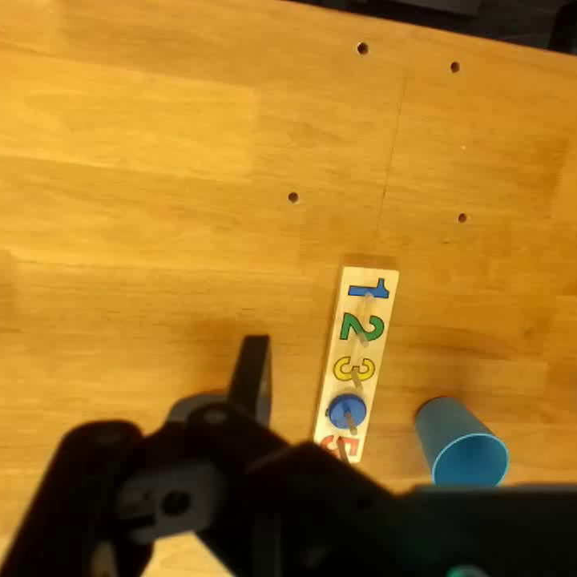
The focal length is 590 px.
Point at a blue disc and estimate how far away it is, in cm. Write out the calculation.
Location: (344, 406)
Opposite edges: (325, 411), (366, 411)
Apparent size = 366 - 325 = 41 px
Actual size ~ 4.0 cm
Depth = focal length * actual size / apparent size = 590 * 4.0 / 41 = 57.6 cm
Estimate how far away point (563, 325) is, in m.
0.605
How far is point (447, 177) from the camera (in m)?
0.530
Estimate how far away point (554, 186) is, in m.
0.549
